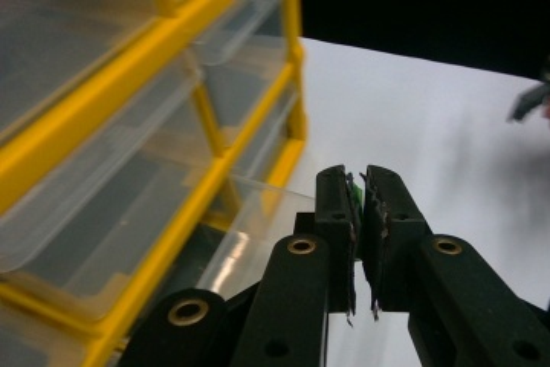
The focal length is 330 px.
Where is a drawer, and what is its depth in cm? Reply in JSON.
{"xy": [81, 228], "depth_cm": 13.7}
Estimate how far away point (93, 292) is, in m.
0.152
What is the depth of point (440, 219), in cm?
33.9
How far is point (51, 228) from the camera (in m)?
0.113
